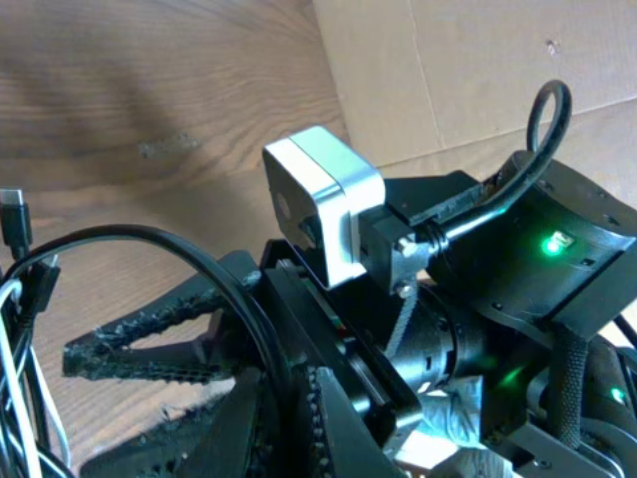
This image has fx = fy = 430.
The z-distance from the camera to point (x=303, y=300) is 17cm.
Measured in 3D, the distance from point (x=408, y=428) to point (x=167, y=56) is 44cm.
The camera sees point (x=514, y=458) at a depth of 19cm.
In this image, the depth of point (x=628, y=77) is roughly 67cm.
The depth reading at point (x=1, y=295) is 15cm.
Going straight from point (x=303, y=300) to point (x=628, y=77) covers 73cm.
